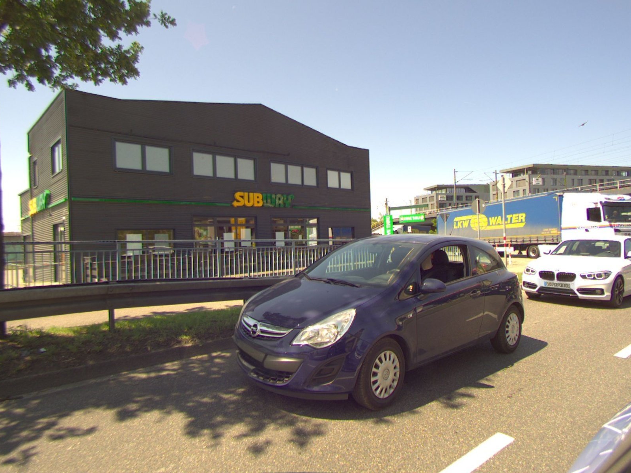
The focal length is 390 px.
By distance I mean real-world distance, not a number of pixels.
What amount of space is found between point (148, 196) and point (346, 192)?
12446 millimetres

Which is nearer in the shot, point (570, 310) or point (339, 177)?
point (570, 310)

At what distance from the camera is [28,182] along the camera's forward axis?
18.5 meters

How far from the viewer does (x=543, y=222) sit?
2595cm

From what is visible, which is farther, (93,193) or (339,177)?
(339,177)

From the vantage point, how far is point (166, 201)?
16367 millimetres

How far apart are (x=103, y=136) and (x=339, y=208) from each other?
13554 mm

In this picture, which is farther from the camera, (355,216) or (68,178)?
(355,216)

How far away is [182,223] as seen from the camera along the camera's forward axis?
1690cm

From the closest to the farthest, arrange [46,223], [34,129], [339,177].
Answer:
[46,223], [34,129], [339,177]

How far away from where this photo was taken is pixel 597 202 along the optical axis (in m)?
22.4

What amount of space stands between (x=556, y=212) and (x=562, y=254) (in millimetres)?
18162

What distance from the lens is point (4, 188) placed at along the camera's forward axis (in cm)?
436

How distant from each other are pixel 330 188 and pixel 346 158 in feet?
8.32

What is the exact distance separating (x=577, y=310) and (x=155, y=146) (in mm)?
15419

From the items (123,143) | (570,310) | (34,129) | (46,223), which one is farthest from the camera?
(34,129)

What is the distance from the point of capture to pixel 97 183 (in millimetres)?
14525

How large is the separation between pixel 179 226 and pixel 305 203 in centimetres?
771

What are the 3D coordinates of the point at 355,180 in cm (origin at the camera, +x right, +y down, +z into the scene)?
(260, -348, 2533)

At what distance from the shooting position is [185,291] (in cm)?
531

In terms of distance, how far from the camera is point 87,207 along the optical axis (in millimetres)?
14307

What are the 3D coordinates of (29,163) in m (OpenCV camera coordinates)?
(-13.93, -3.43, 18.57)

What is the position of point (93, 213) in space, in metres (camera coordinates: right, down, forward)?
(-8.36, -0.85, 14.45)
